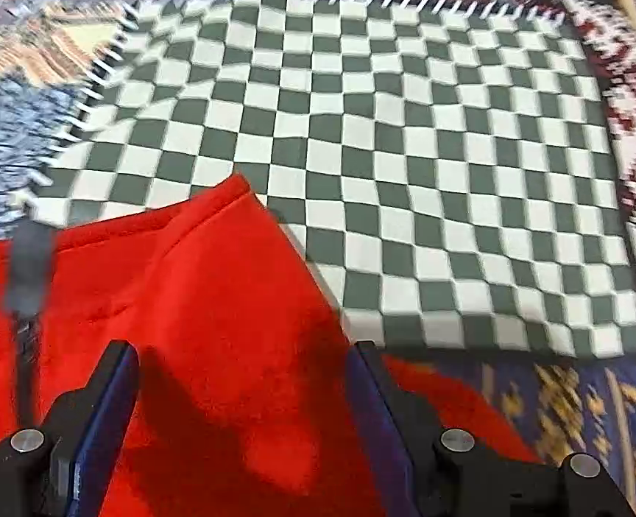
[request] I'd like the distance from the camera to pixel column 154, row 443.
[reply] about 12.1 cm
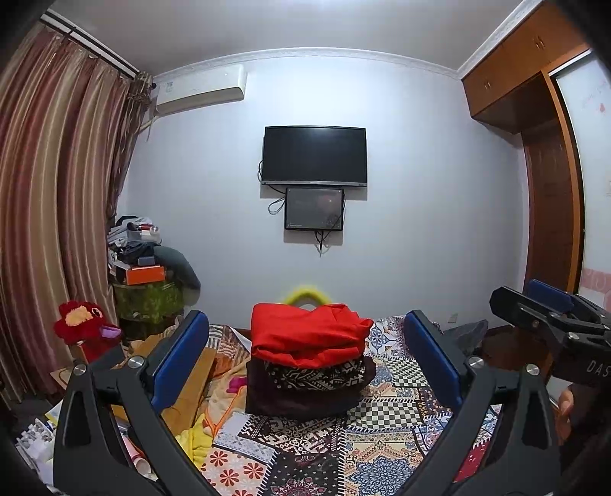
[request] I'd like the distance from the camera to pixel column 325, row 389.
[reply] about 39.9 cm
